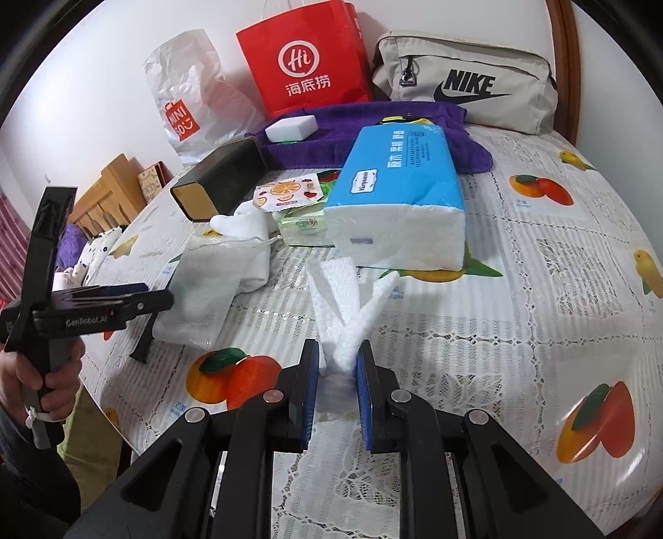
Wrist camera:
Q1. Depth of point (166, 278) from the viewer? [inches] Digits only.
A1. 9.5

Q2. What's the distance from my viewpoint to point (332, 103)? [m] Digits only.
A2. 0.428

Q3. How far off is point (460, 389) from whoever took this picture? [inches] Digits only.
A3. 4.6

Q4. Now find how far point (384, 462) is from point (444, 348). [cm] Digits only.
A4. 7.2

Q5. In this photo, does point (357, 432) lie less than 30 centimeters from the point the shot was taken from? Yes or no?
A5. Yes

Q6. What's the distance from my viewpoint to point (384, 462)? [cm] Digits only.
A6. 10.1

